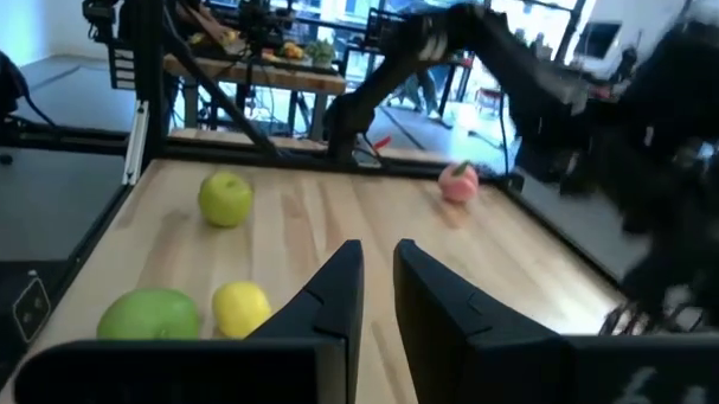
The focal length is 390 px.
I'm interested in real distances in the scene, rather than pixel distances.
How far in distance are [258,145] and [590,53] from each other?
15.807 ft

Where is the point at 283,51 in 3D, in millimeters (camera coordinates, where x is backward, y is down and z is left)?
(-1937, -759, 383)

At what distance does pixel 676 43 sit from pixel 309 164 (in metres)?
0.616

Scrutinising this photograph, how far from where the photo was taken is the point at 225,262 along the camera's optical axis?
491mm

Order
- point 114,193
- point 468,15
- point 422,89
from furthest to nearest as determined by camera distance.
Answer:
point 422,89
point 114,193
point 468,15

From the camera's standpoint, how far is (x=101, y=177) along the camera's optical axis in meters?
0.646

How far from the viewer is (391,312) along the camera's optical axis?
0.465 m

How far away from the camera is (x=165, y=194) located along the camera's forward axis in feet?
1.995

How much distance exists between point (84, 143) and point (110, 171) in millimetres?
84

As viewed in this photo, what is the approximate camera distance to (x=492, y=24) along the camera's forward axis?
1.361ft

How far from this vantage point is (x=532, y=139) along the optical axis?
0.348 meters

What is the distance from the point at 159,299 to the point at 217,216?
0.224m

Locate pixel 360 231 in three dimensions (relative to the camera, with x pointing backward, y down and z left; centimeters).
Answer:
(-62.4, 4.7, -0.1)

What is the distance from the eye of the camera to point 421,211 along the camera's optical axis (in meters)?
0.727

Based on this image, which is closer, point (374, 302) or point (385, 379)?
point (385, 379)

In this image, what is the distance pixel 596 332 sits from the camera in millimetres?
506

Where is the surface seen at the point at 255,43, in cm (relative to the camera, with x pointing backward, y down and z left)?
(-179.3, -74.3, 48.9)

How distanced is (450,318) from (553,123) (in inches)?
12.23

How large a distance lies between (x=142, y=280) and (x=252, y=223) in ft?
0.600

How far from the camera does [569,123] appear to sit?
315 millimetres

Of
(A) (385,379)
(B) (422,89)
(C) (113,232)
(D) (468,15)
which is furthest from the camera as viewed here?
(B) (422,89)

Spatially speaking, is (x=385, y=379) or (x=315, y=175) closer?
(x=385, y=379)

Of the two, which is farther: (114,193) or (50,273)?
(114,193)
